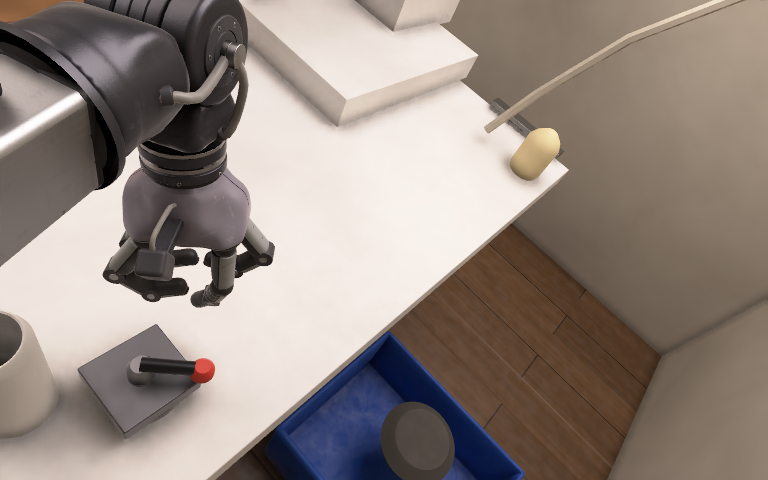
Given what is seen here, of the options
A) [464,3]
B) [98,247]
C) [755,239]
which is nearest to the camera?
[98,247]

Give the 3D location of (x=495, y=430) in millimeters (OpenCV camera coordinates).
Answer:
(357, 609, 1514)

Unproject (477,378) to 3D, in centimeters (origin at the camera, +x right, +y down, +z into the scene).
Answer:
(31.8, 47.1, 161.0)

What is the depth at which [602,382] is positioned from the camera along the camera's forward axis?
1.793 m

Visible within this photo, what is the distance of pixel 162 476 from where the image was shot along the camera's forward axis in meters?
0.500

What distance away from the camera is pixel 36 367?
427 millimetres

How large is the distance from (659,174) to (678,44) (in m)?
0.436

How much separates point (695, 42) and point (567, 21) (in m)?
0.412

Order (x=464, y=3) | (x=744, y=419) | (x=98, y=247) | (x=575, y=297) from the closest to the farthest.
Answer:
1. (x=98, y=247)
2. (x=744, y=419)
3. (x=464, y=3)
4. (x=575, y=297)

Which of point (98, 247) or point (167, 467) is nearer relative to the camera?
point (167, 467)

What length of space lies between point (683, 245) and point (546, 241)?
528 mm

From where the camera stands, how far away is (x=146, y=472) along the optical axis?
0.497 metres

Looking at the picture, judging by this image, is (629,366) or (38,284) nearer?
(38,284)

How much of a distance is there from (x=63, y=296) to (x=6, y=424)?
0.169m

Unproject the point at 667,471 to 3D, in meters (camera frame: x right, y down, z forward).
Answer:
(0.787, 0.643, 1.315)

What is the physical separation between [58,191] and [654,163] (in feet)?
6.137

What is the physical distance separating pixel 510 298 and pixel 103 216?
1549 mm

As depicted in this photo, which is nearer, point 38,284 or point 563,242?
point 38,284

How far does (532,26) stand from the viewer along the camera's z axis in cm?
176.1

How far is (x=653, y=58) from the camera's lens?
5.117 ft

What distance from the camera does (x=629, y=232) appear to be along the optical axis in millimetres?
1857

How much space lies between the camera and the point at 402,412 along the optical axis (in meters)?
1.188

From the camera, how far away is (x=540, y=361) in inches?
68.92
